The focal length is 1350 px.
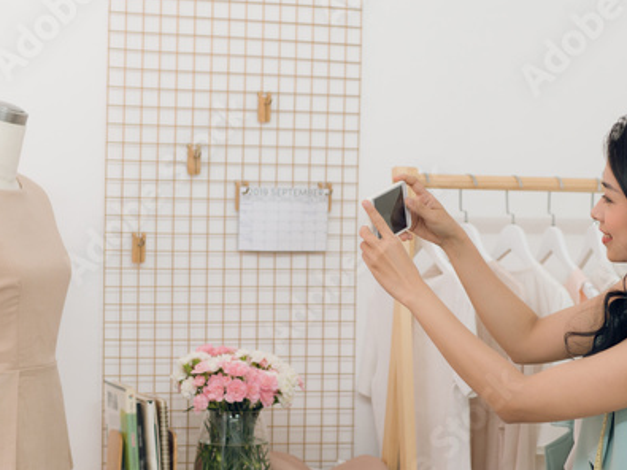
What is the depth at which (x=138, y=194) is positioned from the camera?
3.40 m

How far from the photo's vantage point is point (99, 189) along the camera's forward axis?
11.1ft

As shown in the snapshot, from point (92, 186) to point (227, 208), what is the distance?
0.33 meters

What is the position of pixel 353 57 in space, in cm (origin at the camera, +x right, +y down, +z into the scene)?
(10, -45, 349)

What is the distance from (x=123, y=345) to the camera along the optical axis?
11.2ft

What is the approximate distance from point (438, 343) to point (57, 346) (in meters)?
1.47

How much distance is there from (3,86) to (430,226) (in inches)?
50.1

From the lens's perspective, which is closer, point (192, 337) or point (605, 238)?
point (605, 238)

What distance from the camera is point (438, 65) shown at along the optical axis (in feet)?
11.6

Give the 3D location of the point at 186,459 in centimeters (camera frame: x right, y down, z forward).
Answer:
(-31, 56, 344)

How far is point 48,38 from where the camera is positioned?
11.1 ft

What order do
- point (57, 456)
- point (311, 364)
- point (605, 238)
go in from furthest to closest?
point (311, 364) → point (57, 456) → point (605, 238)

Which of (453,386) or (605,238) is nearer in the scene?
(605,238)

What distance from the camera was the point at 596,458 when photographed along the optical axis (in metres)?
2.19

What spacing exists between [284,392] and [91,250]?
2.17 ft

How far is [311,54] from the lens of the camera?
3479 millimetres

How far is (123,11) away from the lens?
3.40 metres

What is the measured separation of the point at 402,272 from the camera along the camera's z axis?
2.23m

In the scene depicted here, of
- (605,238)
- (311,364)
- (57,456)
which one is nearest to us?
(605,238)

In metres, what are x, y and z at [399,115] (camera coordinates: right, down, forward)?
(0.22, -0.31, 3.52)

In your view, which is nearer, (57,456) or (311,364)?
(57,456)

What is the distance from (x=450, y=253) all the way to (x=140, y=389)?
1.11m

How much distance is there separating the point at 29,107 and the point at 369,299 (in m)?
0.95
